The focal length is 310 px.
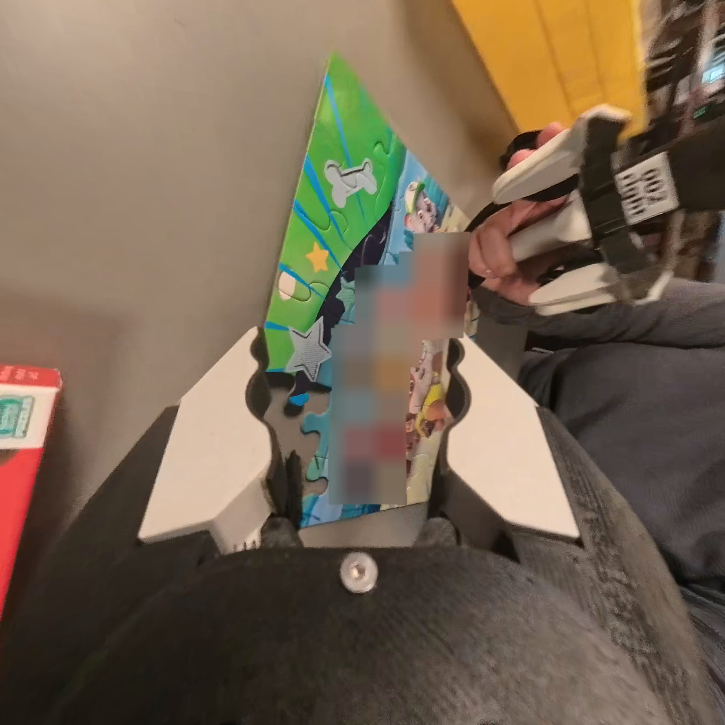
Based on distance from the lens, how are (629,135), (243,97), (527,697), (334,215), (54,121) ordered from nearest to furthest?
(527,697), (54,121), (243,97), (334,215), (629,135)

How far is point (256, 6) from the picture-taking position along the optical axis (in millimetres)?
140

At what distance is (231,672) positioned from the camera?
0.133 feet

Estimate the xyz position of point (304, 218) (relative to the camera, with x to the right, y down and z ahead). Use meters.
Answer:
(-0.032, -0.080, 0.170)

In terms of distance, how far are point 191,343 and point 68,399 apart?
4.6cm

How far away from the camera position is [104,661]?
0.042 m

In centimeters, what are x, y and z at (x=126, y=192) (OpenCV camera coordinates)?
(-8.9, -6.5, 11.7)

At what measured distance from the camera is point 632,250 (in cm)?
17.3

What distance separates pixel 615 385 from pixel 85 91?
529 mm

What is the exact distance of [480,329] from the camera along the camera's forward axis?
33.3 cm

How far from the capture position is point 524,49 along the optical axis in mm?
250

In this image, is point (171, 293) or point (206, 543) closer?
point (206, 543)

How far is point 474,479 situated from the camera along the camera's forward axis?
69 mm

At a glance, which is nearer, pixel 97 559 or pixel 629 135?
pixel 97 559

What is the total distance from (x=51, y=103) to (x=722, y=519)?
0.587 m

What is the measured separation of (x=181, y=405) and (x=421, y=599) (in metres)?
0.079

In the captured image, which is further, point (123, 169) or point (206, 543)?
point (123, 169)

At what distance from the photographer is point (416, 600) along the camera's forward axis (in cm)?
4.7

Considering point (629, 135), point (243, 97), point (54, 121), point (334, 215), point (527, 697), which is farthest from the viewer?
point (629, 135)

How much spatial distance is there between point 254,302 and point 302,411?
0.224ft

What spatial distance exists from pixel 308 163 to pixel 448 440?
16.4 cm

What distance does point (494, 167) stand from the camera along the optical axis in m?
0.308

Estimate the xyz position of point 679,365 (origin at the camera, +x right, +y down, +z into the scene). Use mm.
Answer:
(381, 3, 370)
